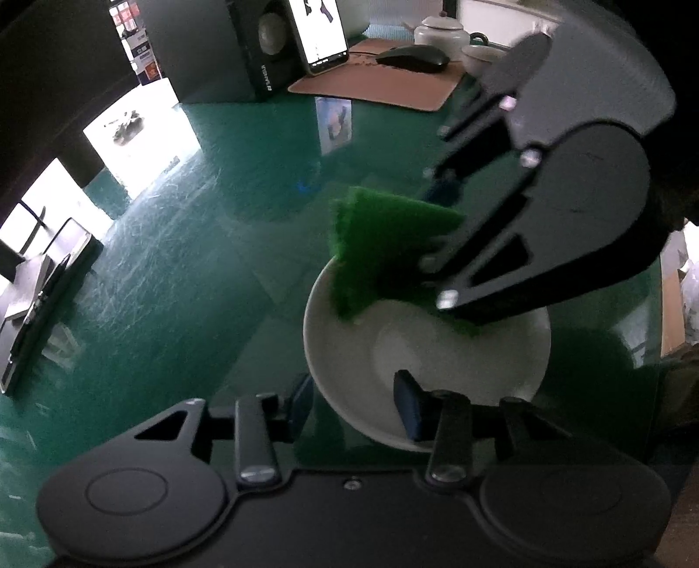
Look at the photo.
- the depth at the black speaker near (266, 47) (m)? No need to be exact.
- 0.30 meters
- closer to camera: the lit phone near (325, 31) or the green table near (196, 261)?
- the green table
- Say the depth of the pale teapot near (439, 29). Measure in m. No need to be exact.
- 0.33 meters
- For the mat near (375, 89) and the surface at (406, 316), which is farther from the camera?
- the mat near (375, 89)
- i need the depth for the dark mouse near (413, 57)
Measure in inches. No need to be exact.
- 13 inches
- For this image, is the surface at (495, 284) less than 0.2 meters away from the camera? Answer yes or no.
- yes
